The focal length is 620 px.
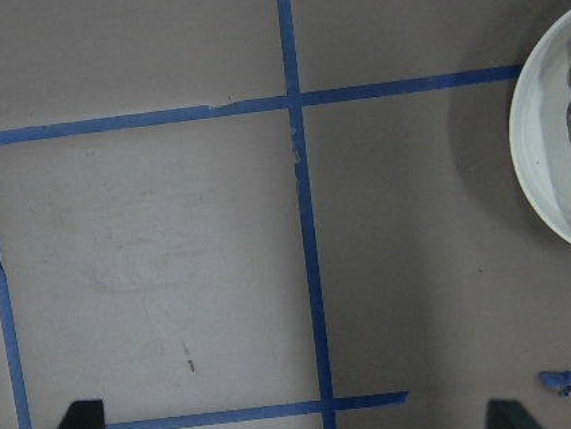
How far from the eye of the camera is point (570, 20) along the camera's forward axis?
0.438 metres

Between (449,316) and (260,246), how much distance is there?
15.4 cm

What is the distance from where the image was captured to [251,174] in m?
0.468

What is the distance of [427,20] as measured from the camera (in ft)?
1.503

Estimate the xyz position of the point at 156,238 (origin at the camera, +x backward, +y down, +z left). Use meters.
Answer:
(-0.471, 0.018, 0.098)

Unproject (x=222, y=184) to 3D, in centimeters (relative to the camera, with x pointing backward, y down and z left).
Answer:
(-46.8, -2.3, 4.7)

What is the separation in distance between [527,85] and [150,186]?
0.281m

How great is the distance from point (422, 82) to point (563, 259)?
172mm

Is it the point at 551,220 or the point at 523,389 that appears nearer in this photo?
the point at 551,220

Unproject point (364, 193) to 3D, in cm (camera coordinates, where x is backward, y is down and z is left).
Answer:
(-47.4, -1.6, -5.9)

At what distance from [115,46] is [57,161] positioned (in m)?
0.096

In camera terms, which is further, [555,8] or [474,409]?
[474,409]

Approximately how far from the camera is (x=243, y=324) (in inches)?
19.05

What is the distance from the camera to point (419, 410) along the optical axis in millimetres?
501

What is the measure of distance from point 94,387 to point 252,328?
13.3cm

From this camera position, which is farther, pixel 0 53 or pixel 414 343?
pixel 414 343

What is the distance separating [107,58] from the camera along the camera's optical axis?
0.450 metres

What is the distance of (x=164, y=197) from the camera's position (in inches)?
18.38

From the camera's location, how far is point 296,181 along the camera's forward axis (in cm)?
47.0

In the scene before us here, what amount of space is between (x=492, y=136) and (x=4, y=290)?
387mm

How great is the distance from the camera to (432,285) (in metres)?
0.487
